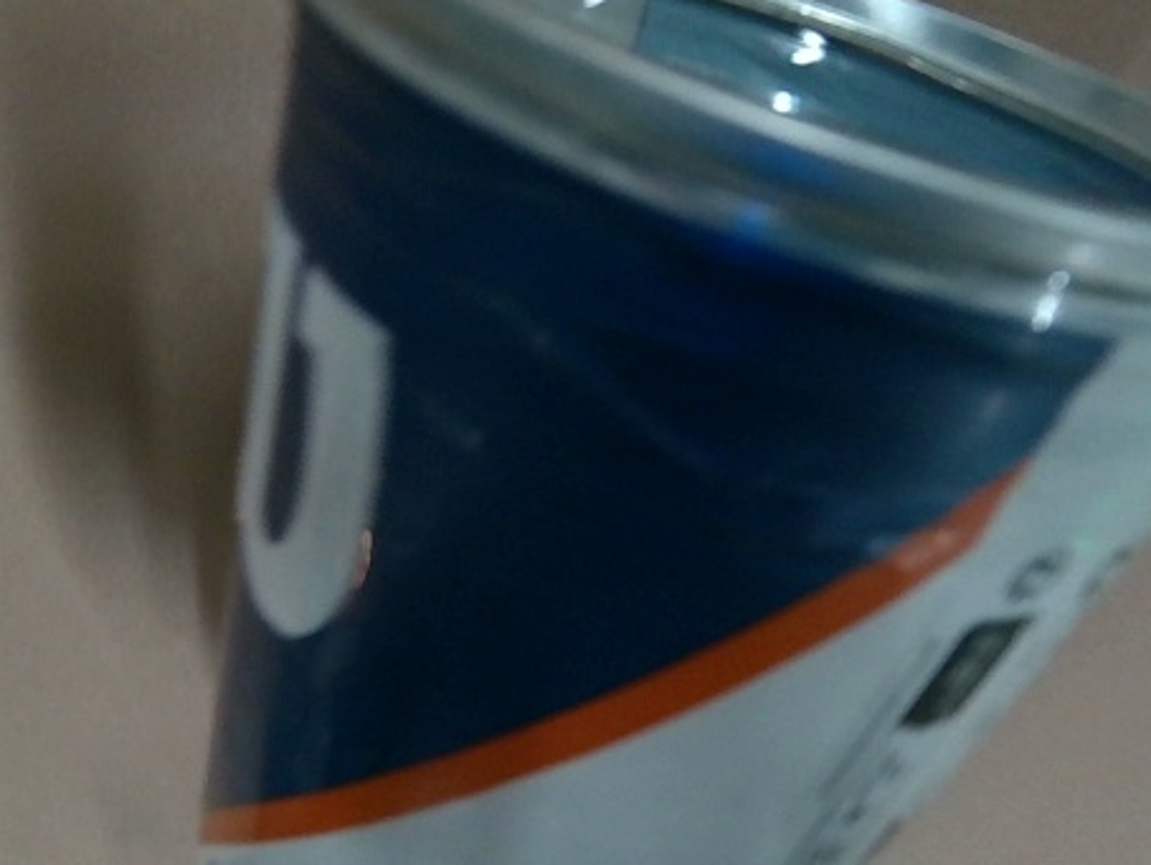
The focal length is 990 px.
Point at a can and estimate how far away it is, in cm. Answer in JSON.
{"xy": [751, 333], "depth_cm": 10.1}
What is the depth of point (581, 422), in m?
0.105
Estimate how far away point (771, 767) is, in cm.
13.1
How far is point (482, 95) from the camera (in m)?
0.096
